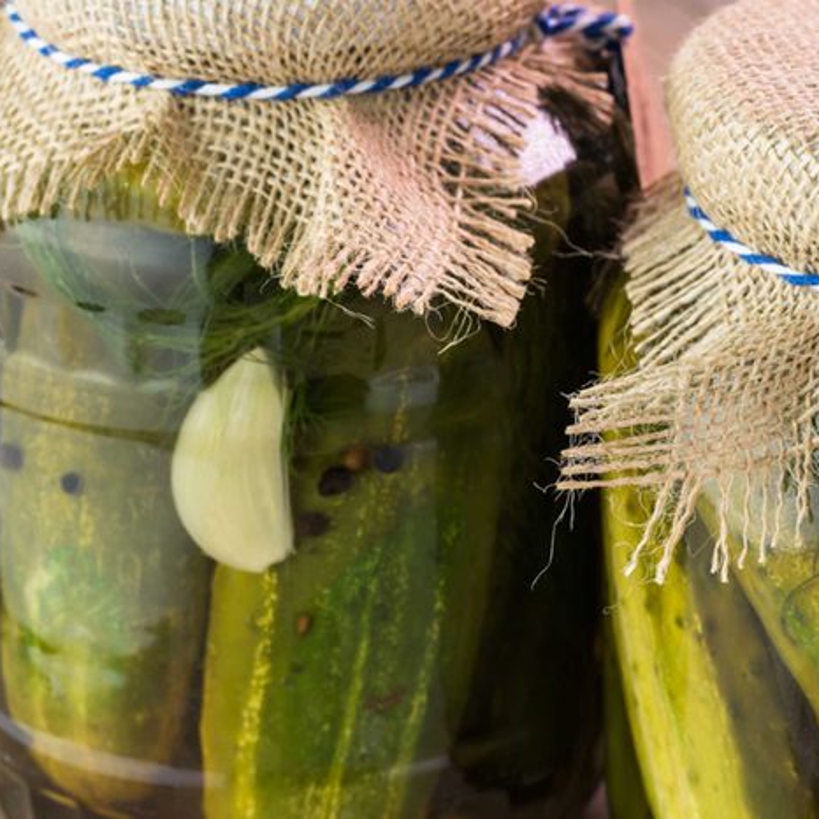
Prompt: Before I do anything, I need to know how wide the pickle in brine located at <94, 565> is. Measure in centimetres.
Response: 3.1 cm

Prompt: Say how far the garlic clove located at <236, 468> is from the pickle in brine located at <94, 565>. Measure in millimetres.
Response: 34 mm

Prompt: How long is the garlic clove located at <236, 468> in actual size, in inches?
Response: 1.3 in

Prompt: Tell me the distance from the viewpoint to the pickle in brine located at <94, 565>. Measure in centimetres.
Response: 38.9 cm

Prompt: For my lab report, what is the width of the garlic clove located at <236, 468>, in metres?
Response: 0.017 m

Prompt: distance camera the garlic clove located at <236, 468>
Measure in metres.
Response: 0.370 m

